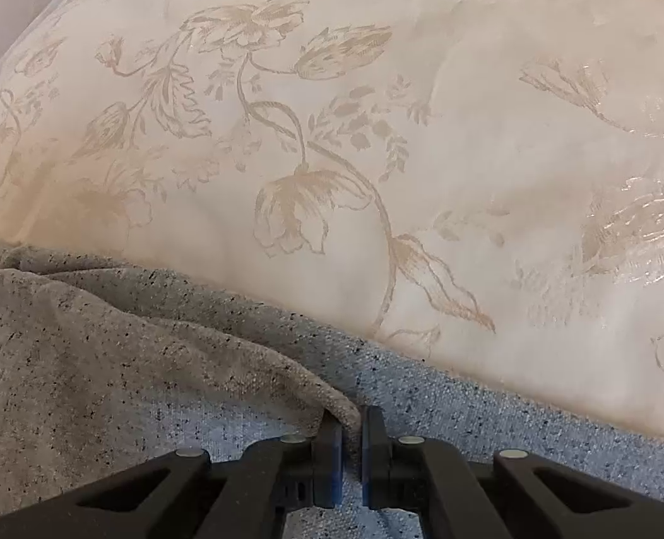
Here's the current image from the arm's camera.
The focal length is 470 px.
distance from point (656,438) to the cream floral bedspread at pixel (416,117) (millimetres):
183
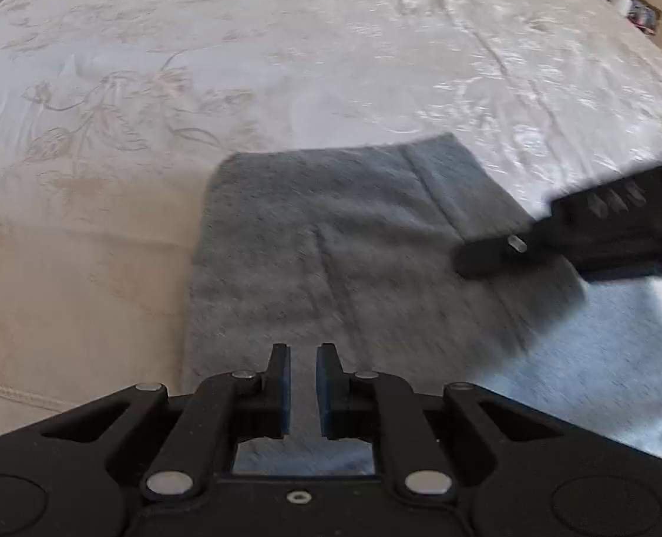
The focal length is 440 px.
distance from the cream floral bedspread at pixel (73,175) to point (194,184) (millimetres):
110
